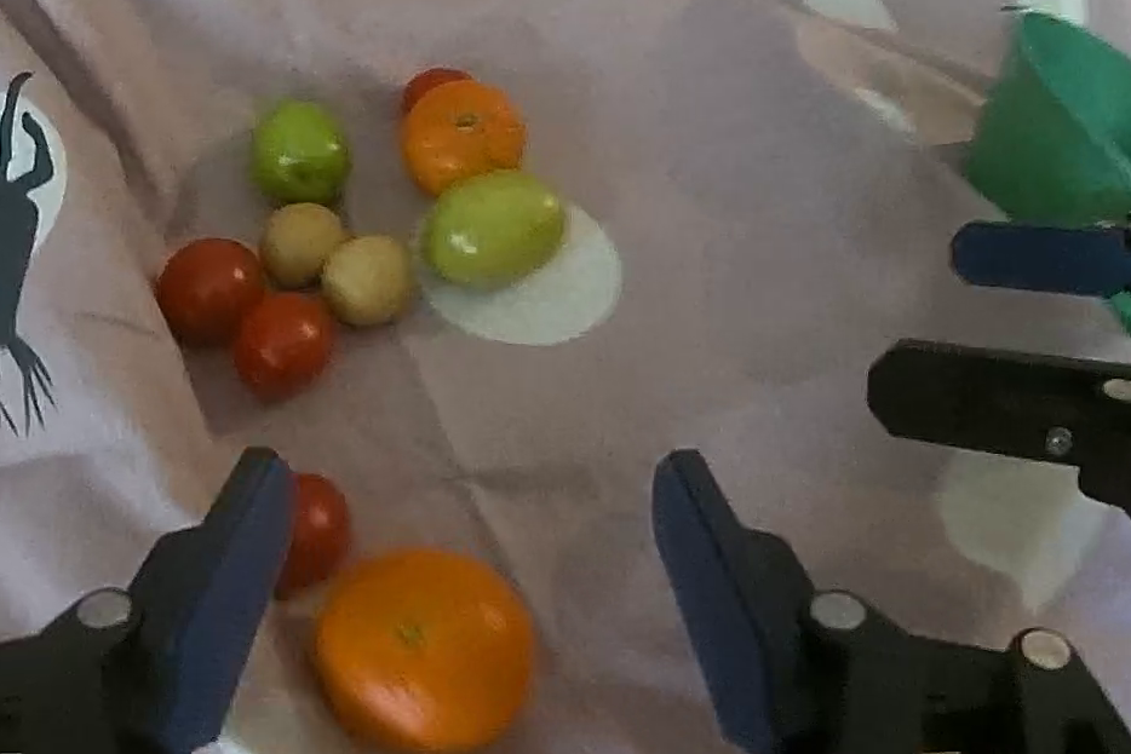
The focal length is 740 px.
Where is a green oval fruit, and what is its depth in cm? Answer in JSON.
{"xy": [492, 228], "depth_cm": 21.8}
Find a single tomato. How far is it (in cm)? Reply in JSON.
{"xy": [314, 529], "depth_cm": 16.2}
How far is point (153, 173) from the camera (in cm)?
22.2
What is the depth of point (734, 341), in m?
0.226
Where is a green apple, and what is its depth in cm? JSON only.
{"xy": [302, 149], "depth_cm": 23.3}
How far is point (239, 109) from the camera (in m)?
0.254
